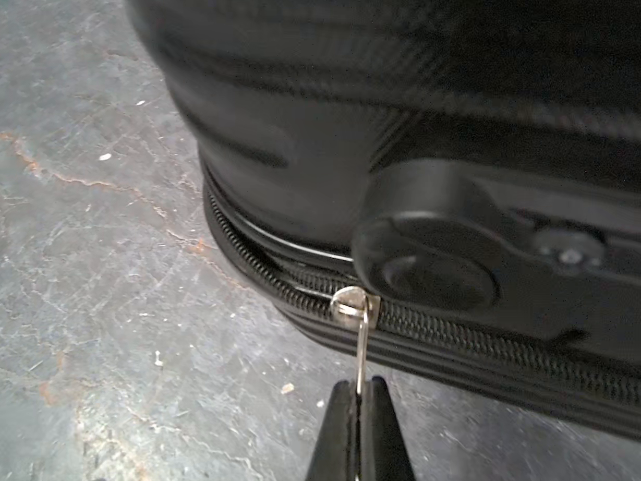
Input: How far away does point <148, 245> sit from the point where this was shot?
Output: Roughly 25.4 cm.
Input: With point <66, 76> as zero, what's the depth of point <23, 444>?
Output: -15.3 cm.
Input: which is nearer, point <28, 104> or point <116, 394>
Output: It looks like point <116, 394> is nearer.
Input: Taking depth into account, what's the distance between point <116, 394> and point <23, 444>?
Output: That's roughly 4.4 cm.
